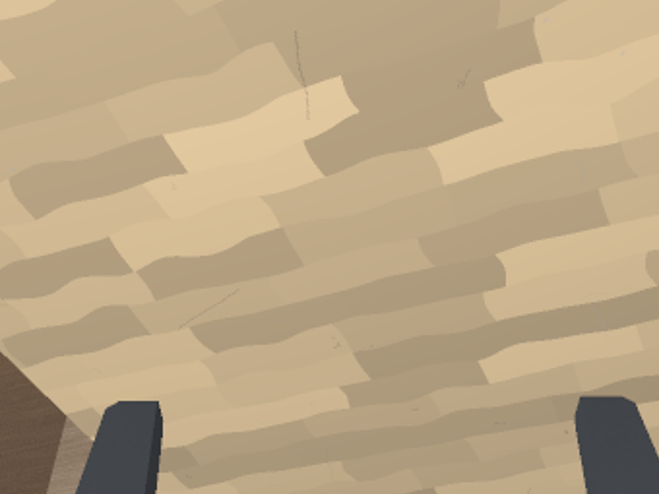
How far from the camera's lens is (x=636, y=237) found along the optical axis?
1.435 ft

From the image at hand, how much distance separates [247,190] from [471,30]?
0.116 meters

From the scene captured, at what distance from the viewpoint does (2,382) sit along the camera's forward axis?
209.6cm

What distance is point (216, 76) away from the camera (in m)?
0.388

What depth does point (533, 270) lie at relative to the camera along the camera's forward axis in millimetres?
455

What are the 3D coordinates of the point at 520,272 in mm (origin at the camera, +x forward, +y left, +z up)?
(456, -84, -11)

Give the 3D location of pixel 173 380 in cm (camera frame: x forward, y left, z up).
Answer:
(52.6, 8.0, -6.9)

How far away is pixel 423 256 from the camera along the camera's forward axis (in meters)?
0.452

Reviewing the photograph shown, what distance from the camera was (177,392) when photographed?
0.534 meters

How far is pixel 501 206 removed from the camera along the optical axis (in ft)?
1.405

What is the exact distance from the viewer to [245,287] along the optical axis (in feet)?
1.549

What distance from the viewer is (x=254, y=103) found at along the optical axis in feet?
1.299

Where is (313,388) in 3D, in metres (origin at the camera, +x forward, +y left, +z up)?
(0.525, 0.008, -0.073)
